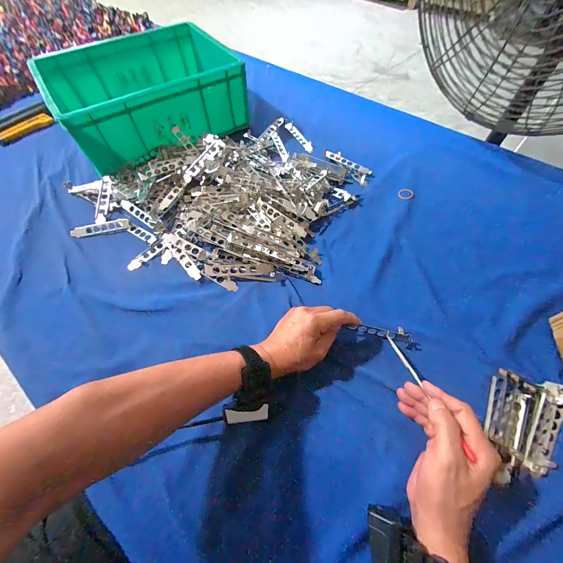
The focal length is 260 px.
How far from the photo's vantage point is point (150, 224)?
525 mm

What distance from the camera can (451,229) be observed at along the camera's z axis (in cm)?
50.4

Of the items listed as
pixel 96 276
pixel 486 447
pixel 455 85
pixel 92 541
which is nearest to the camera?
pixel 486 447

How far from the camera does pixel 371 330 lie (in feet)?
1.313

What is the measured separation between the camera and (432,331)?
40.7cm

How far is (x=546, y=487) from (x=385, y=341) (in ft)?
0.758

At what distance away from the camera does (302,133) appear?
68.6 centimetres

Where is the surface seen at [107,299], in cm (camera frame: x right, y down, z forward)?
(-30.4, 3.1, 45.3)

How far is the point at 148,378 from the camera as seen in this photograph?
24.2cm

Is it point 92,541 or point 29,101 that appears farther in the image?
point 29,101

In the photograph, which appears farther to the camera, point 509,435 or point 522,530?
point 509,435

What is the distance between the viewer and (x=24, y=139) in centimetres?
71.5

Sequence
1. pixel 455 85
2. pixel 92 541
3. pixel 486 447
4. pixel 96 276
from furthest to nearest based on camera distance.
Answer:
pixel 455 85
pixel 96 276
pixel 92 541
pixel 486 447

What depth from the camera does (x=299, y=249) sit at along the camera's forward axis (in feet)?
1.563

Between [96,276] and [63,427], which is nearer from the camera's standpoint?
[63,427]

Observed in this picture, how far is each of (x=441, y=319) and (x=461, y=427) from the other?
183mm

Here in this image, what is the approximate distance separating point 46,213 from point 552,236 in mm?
1040

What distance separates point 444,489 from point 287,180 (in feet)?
1.706

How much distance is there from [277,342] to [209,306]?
0.149 metres

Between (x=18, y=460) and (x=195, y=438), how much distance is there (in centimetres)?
21.1

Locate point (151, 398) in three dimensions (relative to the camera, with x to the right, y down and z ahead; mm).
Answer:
(-115, 104, 229)

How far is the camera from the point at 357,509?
296 millimetres

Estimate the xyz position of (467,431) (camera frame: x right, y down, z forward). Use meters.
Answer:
(0.190, 0.154, 0.265)
